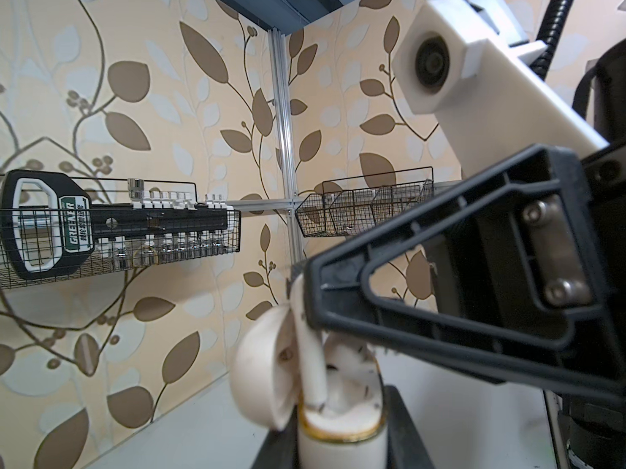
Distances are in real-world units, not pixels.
the point at column 66, row 454 / the point at column 364, row 154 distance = 889 millimeters.
the point at column 340, row 130 / the point at column 595, row 164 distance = 866 millimeters.
the point at column 485, row 356 / the point at column 453, row 29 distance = 111 millimeters.
the point at column 485, row 356 camera range = 64 millimeters.
viewer distance to the point at column 66, row 454 = 537 millimeters.
